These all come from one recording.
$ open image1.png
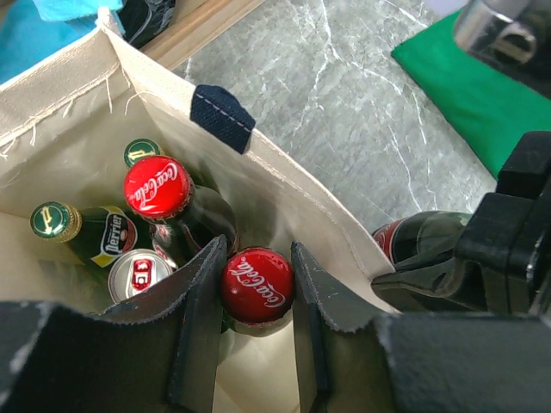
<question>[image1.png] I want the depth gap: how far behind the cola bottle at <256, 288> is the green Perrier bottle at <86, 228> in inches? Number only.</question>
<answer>5.6</answer>
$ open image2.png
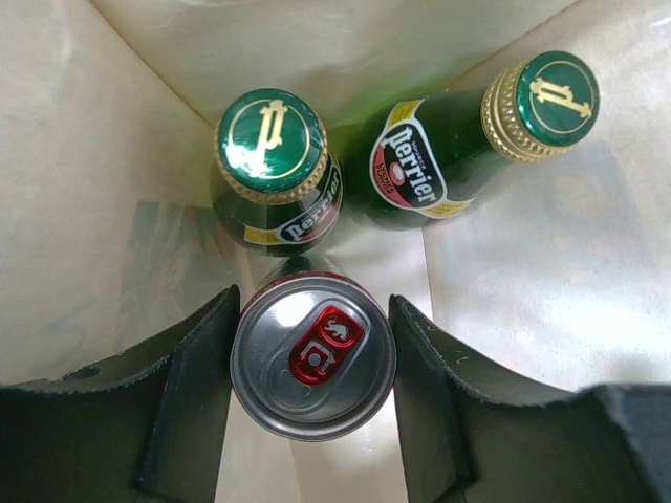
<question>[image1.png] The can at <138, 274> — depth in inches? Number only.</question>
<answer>10.7</answer>
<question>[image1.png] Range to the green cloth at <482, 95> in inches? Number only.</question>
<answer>18.2</answer>
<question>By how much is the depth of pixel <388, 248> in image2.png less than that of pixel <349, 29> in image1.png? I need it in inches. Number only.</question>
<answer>8.5</answer>
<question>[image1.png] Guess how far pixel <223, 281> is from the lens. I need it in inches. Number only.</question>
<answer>3.8</answer>
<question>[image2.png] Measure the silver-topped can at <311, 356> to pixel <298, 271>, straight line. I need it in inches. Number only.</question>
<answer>1.0</answer>
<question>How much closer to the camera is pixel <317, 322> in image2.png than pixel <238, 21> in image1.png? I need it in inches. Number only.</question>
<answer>14.4</answer>
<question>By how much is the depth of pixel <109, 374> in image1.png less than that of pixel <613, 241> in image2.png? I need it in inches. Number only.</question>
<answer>4.5</answer>
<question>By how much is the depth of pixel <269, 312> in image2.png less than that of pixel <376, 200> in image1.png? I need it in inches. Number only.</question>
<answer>12.7</answer>
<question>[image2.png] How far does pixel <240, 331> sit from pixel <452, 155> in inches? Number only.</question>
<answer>3.6</answer>
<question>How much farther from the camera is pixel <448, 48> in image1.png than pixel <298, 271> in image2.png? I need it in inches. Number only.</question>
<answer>13.3</answer>
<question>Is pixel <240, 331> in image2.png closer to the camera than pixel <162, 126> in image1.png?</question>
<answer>yes</answer>
